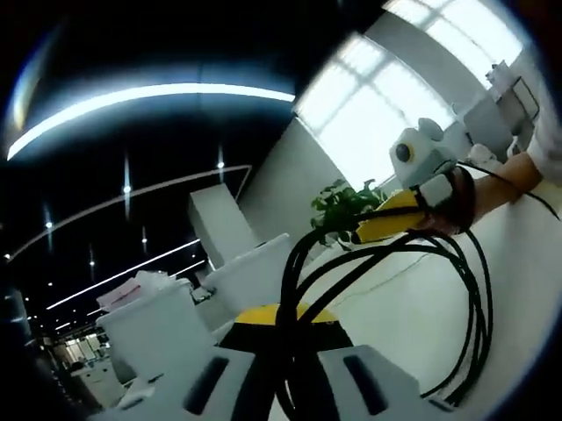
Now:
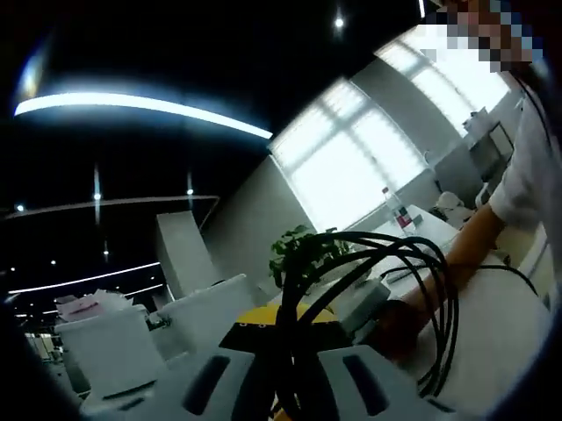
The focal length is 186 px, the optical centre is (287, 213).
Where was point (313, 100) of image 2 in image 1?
[329, 58]
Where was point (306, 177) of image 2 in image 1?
[334, 134]
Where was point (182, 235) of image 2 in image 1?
[218, 208]
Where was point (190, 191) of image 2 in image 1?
[220, 165]
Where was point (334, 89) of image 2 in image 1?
[349, 45]
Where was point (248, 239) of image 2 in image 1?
[284, 202]
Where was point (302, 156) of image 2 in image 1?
[329, 114]
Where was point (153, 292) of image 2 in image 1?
[195, 269]
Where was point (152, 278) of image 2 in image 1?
[193, 256]
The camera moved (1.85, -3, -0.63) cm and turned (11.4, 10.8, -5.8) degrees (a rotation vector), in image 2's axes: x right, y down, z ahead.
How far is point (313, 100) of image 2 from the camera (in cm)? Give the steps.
Same point in image 1: (329, 58)
Lens distortion: too large to triangulate
Depth ≈ 246.5 cm
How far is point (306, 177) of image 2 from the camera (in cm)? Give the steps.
Same point in image 1: (334, 134)
Lens distortion: too large to triangulate
Depth ≈ 271.3 cm
